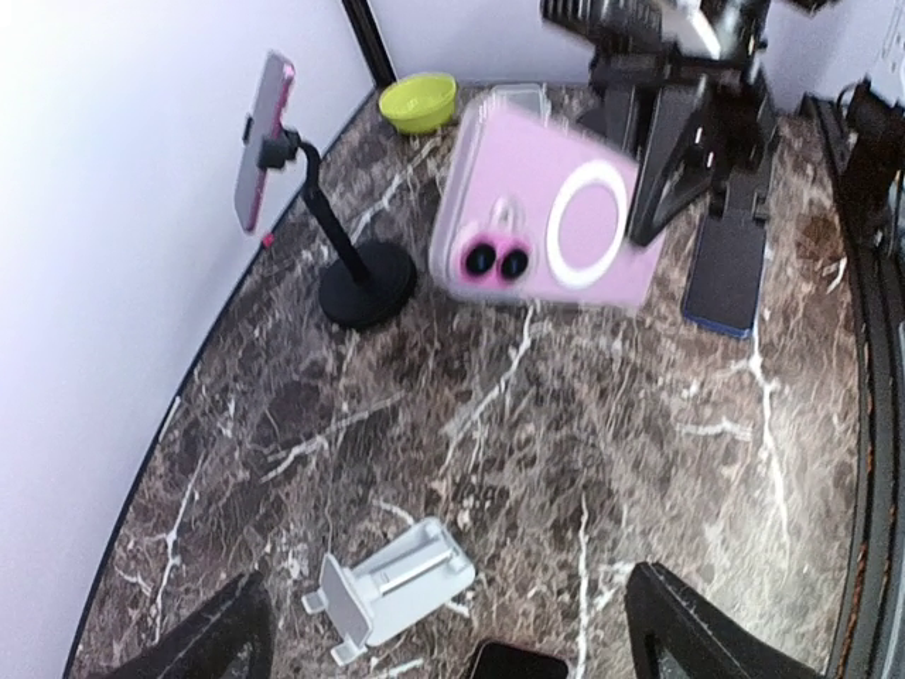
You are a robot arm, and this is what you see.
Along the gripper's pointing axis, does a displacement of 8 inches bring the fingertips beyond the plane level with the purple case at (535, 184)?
yes
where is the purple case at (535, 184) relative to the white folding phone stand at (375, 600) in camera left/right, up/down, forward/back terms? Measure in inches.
right by 3 inches; up by 10 inches; back by 5 inches
